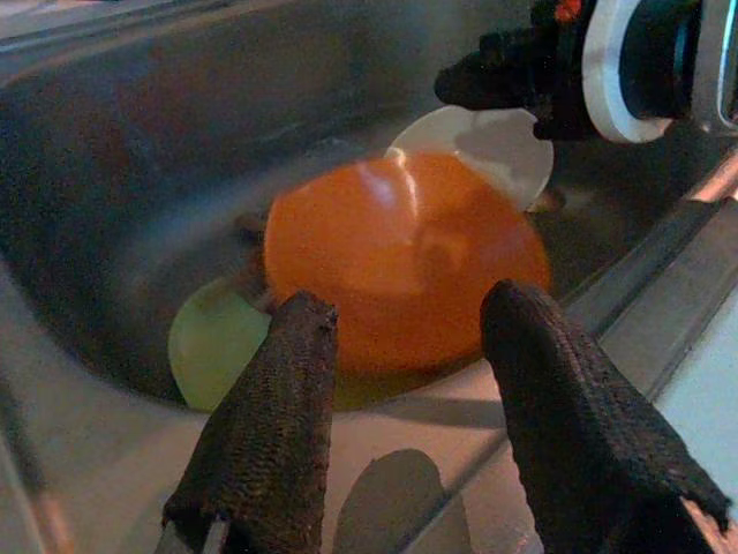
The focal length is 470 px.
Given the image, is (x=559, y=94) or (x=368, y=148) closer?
(x=559, y=94)

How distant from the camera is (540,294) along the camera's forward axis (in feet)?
0.304

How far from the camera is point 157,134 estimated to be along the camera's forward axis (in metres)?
0.387

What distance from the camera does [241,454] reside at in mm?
62

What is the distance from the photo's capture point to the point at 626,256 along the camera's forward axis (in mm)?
182

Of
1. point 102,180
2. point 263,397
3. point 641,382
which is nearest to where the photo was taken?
point 263,397

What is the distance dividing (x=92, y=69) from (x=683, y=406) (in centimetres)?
39.8

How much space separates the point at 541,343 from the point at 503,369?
0.56 inches

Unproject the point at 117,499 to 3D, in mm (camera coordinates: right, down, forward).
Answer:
(-65, 54, 119)

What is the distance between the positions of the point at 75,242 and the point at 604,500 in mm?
363

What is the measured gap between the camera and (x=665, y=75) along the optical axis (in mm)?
172

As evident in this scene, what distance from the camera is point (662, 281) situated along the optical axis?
16.8 centimetres

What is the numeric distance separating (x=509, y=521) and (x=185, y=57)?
1.316 feet

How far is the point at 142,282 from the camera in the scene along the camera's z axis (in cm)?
38.7

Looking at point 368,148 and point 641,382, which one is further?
point 368,148

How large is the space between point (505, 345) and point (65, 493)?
0.116 m

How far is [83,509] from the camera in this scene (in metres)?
0.118

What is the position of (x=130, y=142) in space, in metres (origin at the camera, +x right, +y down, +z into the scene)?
(-0.191, -0.113, 0.371)

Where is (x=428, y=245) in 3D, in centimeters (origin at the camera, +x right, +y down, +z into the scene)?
(4.3, -2.9, 35.9)

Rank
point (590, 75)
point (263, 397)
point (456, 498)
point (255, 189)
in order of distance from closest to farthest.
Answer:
point (263, 397), point (456, 498), point (590, 75), point (255, 189)

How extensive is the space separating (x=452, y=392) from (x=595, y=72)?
13.9 cm

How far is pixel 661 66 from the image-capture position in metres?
0.172

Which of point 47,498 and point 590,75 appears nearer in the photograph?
point 47,498
